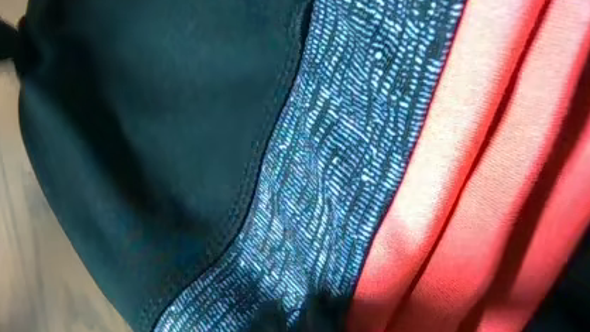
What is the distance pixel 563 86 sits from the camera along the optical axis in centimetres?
6.9

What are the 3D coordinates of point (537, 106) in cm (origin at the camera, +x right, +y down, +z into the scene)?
(3.8, -0.9, 7.1)

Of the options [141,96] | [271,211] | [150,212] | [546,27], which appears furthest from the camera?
[141,96]

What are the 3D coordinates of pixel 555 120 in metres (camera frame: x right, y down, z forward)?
(0.040, -0.007, 0.070)

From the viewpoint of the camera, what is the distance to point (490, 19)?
7.3 cm

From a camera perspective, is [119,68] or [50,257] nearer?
[119,68]

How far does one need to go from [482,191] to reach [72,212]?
145mm

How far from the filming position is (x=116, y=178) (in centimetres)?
15.7

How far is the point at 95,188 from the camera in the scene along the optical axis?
0.520 feet

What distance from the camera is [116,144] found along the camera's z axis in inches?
6.58

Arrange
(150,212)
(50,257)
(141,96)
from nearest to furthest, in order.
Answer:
(150,212), (141,96), (50,257)

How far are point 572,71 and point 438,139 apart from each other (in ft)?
0.072

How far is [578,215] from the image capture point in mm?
72

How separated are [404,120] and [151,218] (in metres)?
0.093

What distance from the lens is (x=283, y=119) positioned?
4.54 inches

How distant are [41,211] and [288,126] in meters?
0.235

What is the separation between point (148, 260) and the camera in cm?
13.6

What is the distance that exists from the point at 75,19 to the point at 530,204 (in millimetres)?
200

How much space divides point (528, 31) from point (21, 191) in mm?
337

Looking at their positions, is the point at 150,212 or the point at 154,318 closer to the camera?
the point at 154,318

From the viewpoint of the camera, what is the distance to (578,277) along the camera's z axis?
0.074 m

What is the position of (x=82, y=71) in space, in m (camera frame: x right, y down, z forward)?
(-0.088, -0.039, 0.189)
